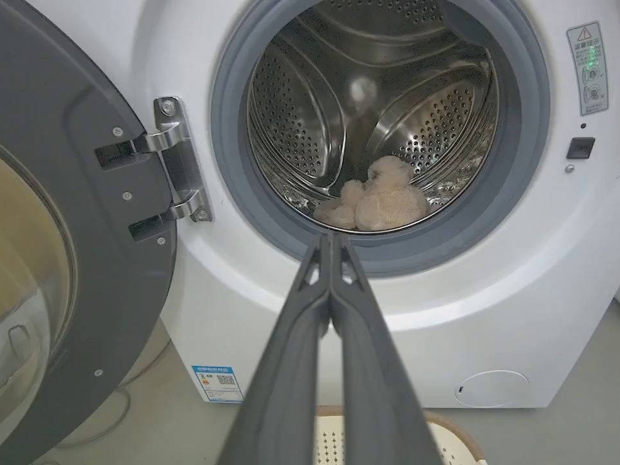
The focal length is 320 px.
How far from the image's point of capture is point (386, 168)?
51.9cm

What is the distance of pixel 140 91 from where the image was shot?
1.007 feet

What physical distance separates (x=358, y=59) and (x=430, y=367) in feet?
1.790

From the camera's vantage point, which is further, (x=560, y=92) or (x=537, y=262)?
(x=537, y=262)

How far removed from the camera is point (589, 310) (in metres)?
0.373

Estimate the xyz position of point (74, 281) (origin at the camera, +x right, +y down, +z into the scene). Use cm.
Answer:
(-21.4, 4.5, 30.0)

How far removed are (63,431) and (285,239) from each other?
0.310 m

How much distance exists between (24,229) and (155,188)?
0.105 m

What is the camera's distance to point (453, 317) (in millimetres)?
406

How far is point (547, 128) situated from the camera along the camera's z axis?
281mm

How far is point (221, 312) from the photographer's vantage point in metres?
0.451

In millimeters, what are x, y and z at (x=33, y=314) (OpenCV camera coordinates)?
(-189, 56, 225)

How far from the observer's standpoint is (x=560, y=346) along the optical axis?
0.414 metres

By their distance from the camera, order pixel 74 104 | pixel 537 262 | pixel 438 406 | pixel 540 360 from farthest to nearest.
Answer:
pixel 438 406
pixel 540 360
pixel 537 262
pixel 74 104

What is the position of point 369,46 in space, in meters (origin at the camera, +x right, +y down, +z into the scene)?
(0.107, -0.341, 0.558)

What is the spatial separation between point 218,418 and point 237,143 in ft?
1.713

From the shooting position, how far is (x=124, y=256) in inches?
12.56

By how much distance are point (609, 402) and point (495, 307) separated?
15.73 inches

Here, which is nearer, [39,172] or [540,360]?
[39,172]

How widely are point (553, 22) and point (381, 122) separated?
404mm

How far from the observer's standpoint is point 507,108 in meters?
0.306

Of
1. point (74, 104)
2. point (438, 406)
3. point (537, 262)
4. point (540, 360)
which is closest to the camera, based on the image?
point (74, 104)

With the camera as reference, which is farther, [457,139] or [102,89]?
[457,139]
